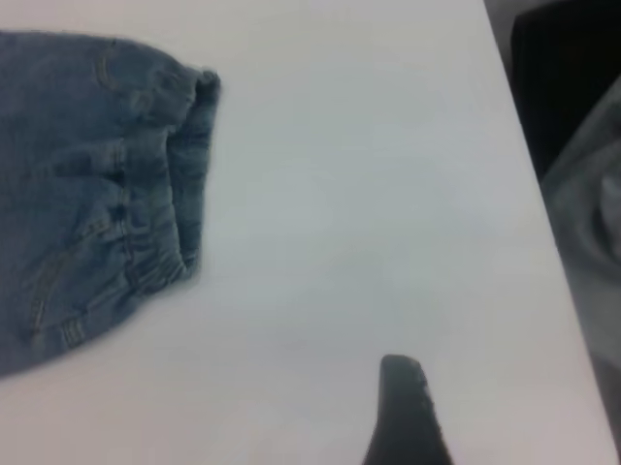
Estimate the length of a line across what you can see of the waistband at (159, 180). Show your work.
True span ≈ 6.9 cm
Opposite edges: (123, 176), (204, 186)
Span in the image = √((204 - 123)² + (186 - 176)²) = 82 px
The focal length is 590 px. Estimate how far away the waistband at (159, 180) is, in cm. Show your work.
Distance from the camera = focal length × true span / span in the image = 590 × 6.9 / 82 = 49.6 cm
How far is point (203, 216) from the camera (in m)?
0.481
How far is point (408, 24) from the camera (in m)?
0.572
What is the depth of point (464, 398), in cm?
39.2
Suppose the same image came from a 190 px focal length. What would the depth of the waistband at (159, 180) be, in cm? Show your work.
Distance from the camera = focal length × true span / span in the image = 190 × 6.9 / 82 = 16.0 cm
